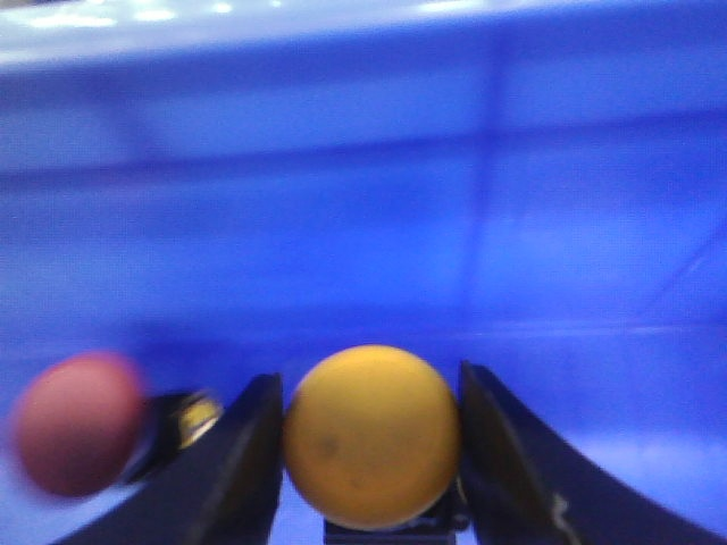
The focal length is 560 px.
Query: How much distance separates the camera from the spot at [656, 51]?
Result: Estimated at 101 mm.
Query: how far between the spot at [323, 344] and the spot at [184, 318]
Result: Approximately 57 mm.
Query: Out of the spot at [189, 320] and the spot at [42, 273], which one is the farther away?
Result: The spot at [189, 320] is further away.
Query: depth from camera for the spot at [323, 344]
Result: Looks like 232 mm.
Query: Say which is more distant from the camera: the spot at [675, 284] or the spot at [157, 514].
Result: The spot at [675, 284], by depth.
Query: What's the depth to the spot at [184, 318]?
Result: Roughly 206 mm from the viewpoint.
